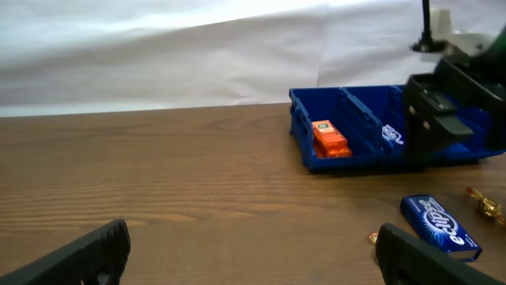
fingertips to the orange candy @ (330, 138)	0.33 m
gripper tip distance to the small blue candy @ (393, 134)	0.42 m
